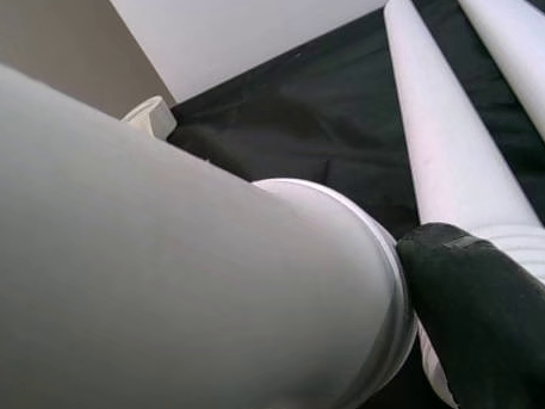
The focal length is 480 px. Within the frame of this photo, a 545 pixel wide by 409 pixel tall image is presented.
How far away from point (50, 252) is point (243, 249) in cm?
2.5

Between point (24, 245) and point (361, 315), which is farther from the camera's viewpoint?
point (361, 315)

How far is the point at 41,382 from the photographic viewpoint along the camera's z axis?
45 millimetres

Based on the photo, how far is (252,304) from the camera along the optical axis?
0.062 meters

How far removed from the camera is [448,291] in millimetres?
74

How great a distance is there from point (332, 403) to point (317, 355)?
17mm

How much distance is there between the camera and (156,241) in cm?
5.2

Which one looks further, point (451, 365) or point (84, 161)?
point (451, 365)

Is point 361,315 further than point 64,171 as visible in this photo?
Yes

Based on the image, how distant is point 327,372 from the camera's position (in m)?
0.073

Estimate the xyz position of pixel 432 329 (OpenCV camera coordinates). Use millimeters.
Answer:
(25, 20, 77)

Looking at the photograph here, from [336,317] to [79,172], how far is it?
4.1 centimetres

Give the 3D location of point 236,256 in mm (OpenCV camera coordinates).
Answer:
(-5, 7, 61)

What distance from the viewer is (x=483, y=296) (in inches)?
2.71

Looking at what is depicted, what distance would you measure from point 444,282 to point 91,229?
5.3cm

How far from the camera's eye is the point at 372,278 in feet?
0.257

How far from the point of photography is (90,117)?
5.6 cm

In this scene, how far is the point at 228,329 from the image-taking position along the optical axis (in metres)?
0.060

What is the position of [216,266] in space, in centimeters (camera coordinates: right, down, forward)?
(-0.7, 0.7, 5.7)

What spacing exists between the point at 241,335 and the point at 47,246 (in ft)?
0.091
